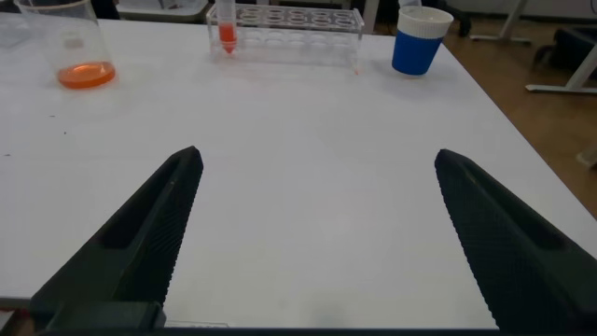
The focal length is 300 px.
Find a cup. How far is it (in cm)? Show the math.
Pixel: (423, 21)
Edge pixels: (395, 37), (440, 44)
Span in pixels = √((440 − 395)² + (44 − 37)²) = 46 px
Real span ≈ 6.5 cm
Depth = focal length × real span / span in pixels = 300 × 6.5 / 46 = 42.4 cm
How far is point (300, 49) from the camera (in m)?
0.499
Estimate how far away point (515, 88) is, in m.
2.059
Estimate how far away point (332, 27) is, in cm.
46.1
